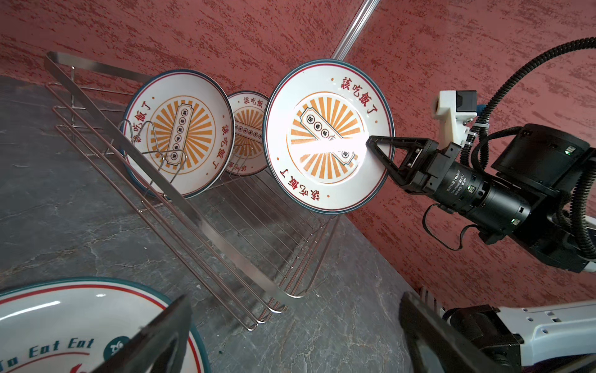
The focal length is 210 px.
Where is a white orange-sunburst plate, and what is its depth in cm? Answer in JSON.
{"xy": [327, 108], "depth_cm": 30.3}
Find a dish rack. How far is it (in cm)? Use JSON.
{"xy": [241, 262], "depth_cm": 19.2}
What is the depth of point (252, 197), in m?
0.486
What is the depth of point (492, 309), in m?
0.370
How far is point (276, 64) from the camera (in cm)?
67.2
